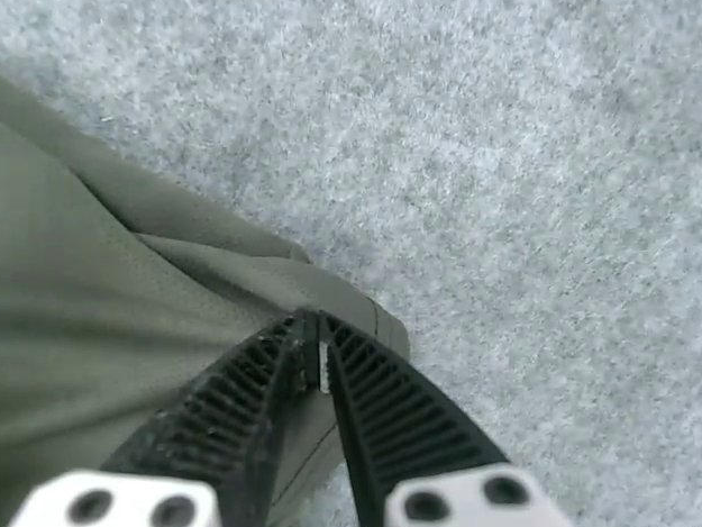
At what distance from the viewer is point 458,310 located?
0.17 m

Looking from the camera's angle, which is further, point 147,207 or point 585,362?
point 585,362

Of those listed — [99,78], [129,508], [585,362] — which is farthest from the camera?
[585,362]

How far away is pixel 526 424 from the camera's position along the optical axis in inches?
7.12

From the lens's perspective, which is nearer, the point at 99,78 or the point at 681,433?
the point at 99,78

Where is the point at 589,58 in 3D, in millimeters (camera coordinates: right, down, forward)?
(70, -60, 151)

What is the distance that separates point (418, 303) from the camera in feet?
0.54

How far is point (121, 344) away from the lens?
0.454 ft

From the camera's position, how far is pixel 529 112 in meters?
0.15

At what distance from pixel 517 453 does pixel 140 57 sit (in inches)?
6.85

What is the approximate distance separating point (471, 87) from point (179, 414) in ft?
0.38

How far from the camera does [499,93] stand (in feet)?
0.49

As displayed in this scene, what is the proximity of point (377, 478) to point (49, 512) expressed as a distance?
0.156ft

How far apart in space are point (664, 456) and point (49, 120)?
0.23 meters

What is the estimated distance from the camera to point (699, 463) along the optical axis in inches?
7.85

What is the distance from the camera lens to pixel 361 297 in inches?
6.11

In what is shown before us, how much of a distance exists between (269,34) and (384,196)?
5.5cm

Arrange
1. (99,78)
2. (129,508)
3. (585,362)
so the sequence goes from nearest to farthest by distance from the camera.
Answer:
(129,508) → (99,78) → (585,362)

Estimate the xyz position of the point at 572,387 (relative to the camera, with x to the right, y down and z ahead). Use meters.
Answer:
(0.077, 0.043, 0.180)

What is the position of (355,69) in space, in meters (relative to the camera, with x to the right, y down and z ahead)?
(0.001, -0.054, 0.142)

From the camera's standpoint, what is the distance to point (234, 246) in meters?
0.14

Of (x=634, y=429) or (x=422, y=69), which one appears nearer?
(x=422, y=69)

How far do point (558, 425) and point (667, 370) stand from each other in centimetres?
4.4
